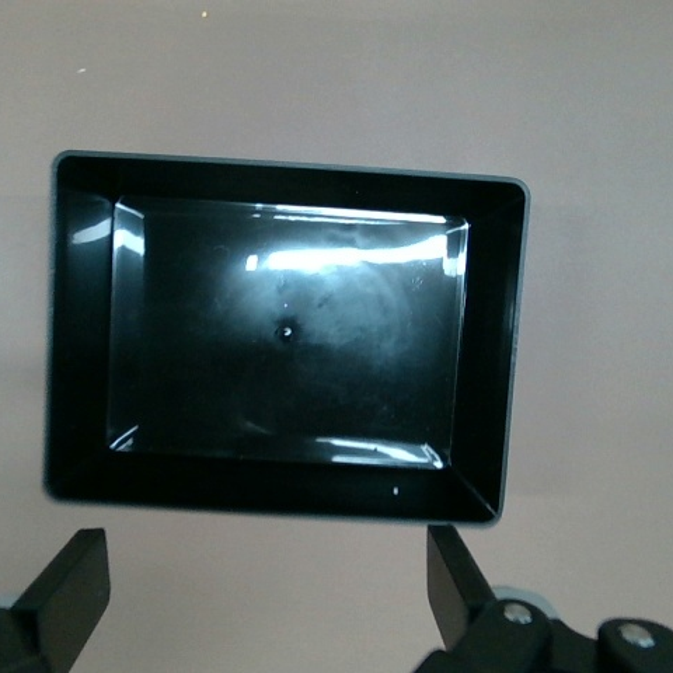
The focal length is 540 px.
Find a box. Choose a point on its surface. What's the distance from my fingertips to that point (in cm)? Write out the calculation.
Where the fingertips would meet: at (267, 536), depth ~ 16.4 cm
Box: at (288, 167), depth ~ 35.2 cm
Ahead = object depth - fingertip depth = 35.2 - 16.4 = 18.8 cm
Right of the fingertips ~ 0.1 cm
Down from the fingertips ~ -17.1 cm
Straight-line distance = sqrt(ahead**2 + right**2 + down**2) = sqrt(18.8**2 + 0.1**2 + (-17.1)**2) = 25.4 cm
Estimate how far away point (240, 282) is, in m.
0.463
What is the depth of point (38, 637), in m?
0.111
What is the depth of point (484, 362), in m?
0.420
